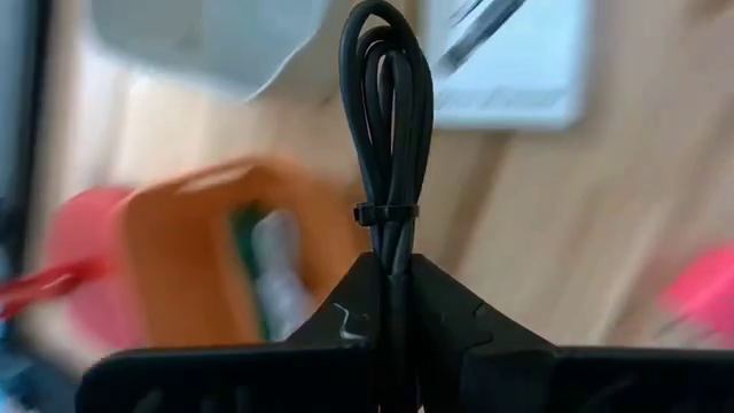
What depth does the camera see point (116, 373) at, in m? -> about 0.035 m
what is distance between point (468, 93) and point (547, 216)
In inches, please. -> about 3.4 in
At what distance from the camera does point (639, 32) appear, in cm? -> about 19.3 cm
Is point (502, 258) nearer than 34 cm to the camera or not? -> yes
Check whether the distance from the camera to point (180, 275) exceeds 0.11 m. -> yes
